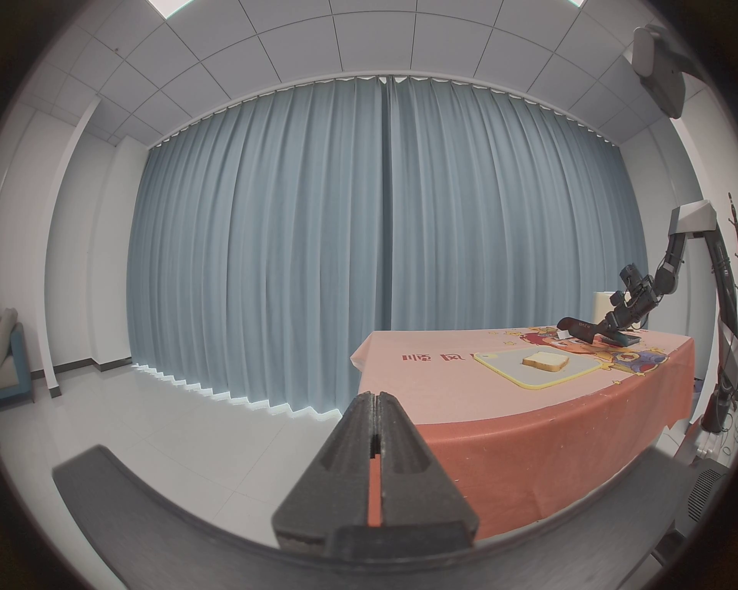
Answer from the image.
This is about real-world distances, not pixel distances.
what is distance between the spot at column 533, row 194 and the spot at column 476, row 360 1.58m
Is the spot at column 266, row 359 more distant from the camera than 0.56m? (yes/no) yes
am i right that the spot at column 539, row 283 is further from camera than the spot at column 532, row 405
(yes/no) yes
